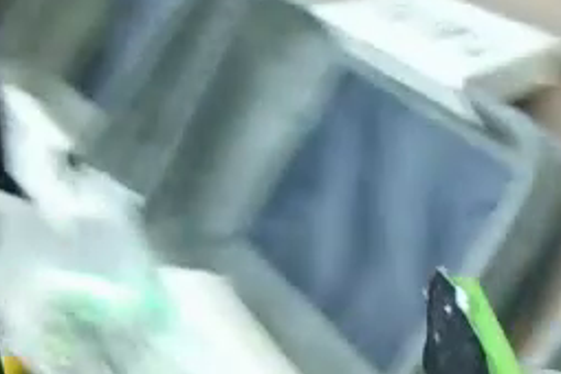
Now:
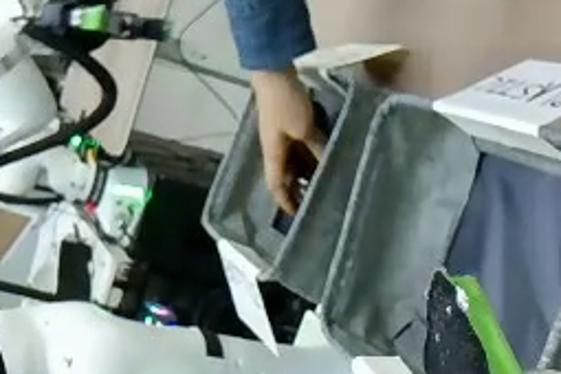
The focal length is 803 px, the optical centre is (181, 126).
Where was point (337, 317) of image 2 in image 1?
[155, 215]
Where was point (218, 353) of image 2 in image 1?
out of view
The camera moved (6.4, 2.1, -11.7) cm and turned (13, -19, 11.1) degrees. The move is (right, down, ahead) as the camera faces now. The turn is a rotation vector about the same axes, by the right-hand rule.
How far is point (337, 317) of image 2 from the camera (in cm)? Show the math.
In image 1: (155, 215)
Lens distortion: too large to triangulate
Depth by eye ≈ 69.0 cm
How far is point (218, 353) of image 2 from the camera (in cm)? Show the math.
In image 1: out of view, so can't triangulate
Depth by eye ≈ 98.9 cm
